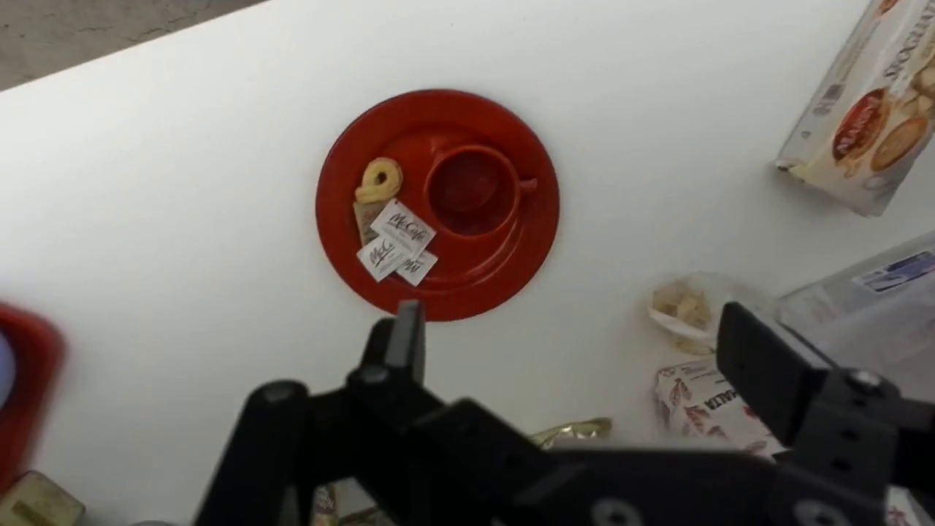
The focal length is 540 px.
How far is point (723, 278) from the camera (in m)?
0.65
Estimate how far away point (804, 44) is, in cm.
56.2
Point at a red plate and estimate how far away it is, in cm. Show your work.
Position in the image: (527, 256)
Edge pixels: (317, 180), (557, 228)
Apparent size = √((557 − 317)² + (228 − 180)²) = 245 px
True size ≈ 26.0 cm
Depth = focal length × true size / apparent size = 540 × 26.0 / 245 = 57.3 cm
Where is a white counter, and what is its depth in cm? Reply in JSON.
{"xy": [205, 220], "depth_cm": 57.2}
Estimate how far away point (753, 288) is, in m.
0.66
